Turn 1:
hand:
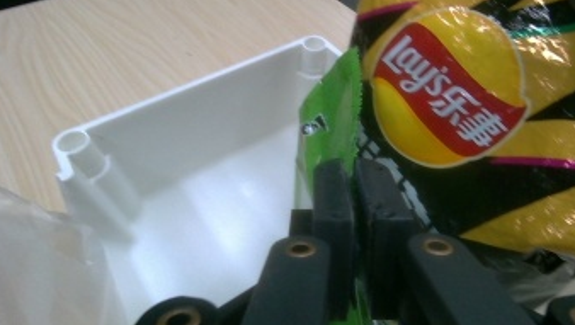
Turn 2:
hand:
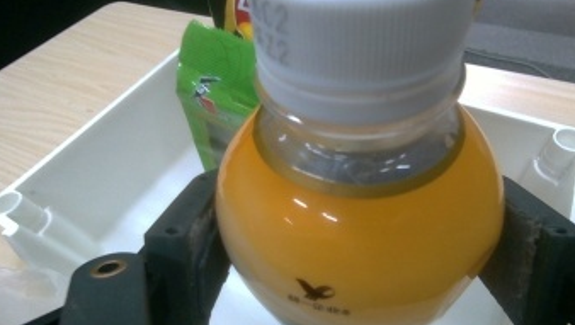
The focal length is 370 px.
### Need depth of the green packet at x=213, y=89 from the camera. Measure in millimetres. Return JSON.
{"estimate_mm": 177}

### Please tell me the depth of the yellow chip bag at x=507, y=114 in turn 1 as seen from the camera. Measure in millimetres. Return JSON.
{"estimate_mm": 114}

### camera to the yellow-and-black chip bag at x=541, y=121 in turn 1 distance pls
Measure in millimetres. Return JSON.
{"estimate_mm": 105}

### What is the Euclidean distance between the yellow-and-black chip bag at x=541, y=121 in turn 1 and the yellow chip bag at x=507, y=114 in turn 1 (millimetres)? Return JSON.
{"estimate_mm": 11}

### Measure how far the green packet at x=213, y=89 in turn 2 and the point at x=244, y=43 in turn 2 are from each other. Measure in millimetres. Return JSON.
{"estimate_mm": 26}

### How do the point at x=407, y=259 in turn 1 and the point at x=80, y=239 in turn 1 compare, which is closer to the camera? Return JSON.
{"estimate": "point at x=407, y=259 in turn 1"}

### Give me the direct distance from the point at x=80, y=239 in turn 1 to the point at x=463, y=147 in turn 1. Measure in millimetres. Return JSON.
{"estimate_mm": 189}

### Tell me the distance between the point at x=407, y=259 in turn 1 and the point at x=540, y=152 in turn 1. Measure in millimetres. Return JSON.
{"estimate_mm": 65}

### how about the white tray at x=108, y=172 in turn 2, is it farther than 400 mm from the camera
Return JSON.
{"estimate": false}

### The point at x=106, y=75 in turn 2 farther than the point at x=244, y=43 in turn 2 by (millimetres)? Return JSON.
{"estimate_mm": 288}

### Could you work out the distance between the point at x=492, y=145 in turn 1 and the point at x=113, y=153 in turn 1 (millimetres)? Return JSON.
{"estimate_mm": 218}

